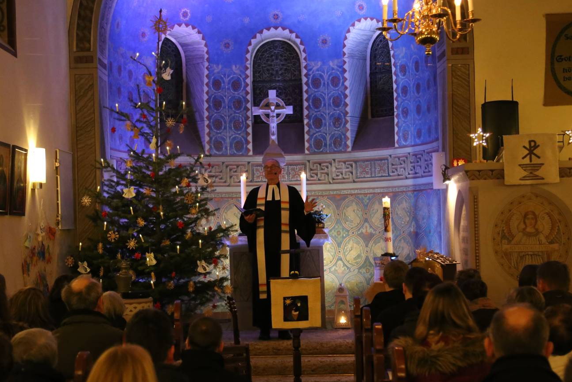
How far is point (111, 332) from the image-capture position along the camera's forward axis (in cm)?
450

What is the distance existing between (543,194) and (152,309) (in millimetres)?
5986

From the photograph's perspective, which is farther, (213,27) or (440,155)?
(213,27)

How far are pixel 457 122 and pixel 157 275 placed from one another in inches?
175

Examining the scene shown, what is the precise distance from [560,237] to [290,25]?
706 cm

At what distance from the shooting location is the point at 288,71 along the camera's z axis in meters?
13.8

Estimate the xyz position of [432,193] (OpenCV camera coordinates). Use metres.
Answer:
(2.36, 0.05, 11.86)

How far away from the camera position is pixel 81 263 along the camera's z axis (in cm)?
891

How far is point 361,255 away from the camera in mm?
13144

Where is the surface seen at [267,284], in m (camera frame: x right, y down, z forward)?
(-0.22, 1.11, 8.74)

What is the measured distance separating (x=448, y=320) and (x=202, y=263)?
5.54 m

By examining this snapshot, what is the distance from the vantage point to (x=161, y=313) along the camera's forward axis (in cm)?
329

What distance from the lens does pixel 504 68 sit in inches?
389

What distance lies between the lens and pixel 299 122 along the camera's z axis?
13.8 m

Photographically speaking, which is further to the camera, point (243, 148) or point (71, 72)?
point (243, 148)

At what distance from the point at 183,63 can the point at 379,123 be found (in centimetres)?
377

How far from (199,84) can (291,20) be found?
205 centimetres

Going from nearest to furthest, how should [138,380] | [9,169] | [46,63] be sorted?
1. [138,380]
2. [9,169]
3. [46,63]

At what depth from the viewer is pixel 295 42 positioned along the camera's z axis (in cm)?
1363

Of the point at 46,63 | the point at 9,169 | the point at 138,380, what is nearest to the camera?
the point at 138,380

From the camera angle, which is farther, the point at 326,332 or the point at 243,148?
the point at 243,148

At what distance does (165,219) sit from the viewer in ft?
29.0

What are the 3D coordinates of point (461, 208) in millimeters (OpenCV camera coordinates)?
(2162, 221, 9048)
